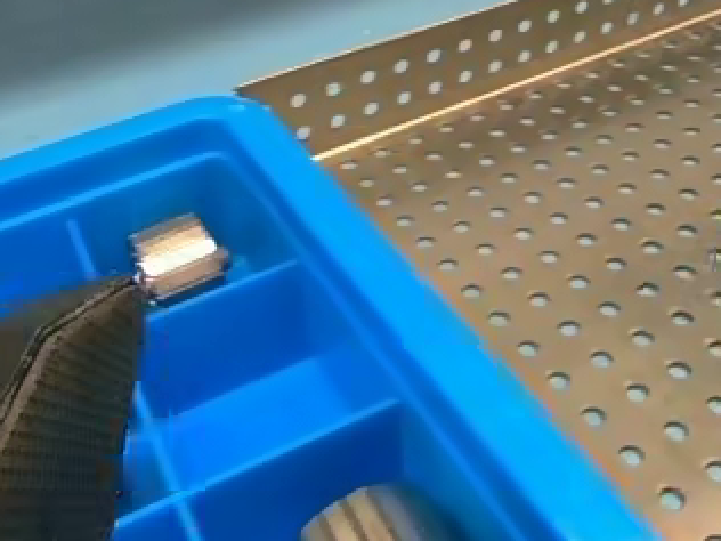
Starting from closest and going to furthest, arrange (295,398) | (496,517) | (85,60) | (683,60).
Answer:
(496,517) < (295,398) < (683,60) < (85,60)

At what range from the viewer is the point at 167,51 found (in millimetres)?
470

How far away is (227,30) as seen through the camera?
1.583 ft

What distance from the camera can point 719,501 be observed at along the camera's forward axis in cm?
22.3

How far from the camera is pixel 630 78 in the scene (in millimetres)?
384

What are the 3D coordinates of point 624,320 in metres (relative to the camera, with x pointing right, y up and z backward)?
(0.079, -0.015, -0.273)

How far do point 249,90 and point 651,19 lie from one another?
19.8cm

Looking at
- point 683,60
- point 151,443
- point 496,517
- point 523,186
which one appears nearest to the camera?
point 496,517

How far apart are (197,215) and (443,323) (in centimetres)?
11.1

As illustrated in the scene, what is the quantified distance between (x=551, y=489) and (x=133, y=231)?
16.1 centimetres

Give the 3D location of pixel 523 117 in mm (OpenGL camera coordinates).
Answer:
(68, 64, -369)

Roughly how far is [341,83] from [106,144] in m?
0.115

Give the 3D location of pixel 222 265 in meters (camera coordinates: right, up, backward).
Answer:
(-0.040, 0.002, -0.260)

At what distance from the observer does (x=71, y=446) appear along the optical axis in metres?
0.082

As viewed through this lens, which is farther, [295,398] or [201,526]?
[295,398]

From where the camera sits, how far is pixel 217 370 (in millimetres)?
247

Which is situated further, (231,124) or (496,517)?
(231,124)

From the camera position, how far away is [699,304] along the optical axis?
0.902 ft

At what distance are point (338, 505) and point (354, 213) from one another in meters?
0.075

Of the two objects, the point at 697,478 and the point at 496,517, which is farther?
the point at 697,478

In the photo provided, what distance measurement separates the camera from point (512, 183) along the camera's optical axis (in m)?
0.333

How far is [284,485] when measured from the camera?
19.7cm

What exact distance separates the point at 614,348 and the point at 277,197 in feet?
0.353
